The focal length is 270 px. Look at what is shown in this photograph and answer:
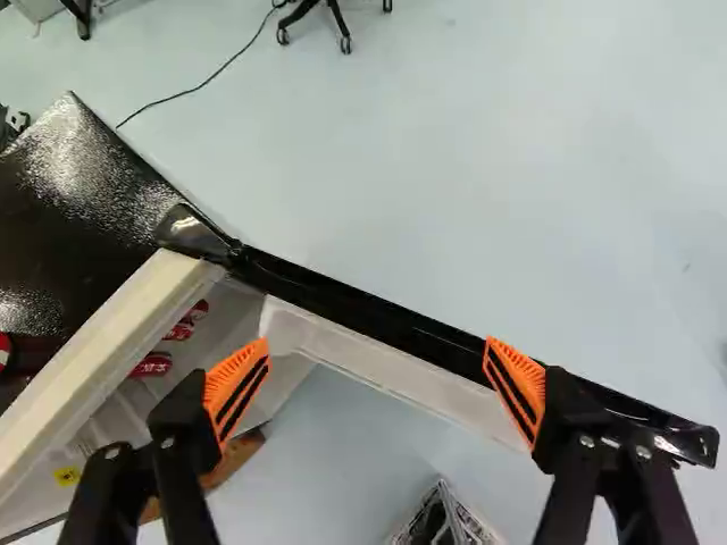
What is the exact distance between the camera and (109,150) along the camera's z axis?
0.335 m

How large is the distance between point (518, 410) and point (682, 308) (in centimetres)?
135.6

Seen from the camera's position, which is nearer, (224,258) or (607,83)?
(224,258)

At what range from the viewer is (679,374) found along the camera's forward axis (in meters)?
0.908

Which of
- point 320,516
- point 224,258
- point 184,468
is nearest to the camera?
point 184,468

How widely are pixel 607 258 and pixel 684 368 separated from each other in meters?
0.453

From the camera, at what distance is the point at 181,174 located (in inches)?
52.96

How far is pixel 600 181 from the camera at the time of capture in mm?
1145

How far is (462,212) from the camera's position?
115.3 cm

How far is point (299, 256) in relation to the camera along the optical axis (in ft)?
3.807

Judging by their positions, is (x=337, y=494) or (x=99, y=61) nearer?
(x=337, y=494)

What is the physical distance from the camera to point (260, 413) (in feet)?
3.011

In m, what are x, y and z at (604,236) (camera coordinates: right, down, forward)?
(0.922, -0.188, 1.077)

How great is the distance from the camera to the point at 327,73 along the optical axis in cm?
144.4

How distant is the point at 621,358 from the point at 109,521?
1.299m

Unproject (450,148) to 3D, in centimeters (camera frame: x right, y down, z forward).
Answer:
(35.0, -62.6, 125.2)

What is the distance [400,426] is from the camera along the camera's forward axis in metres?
0.939

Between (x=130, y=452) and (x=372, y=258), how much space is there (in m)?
1.039

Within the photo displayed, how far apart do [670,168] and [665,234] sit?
0.341m

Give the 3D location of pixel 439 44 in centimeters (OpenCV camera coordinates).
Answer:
(34.3, -127.1, 142.6)

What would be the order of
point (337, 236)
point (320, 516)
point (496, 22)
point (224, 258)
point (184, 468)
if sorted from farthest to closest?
point (496, 22)
point (337, 236)
point (320, 516)
point (224, 258)
point (184, 468)

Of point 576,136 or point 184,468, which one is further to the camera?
point 576,136

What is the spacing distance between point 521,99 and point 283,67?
1.267 m
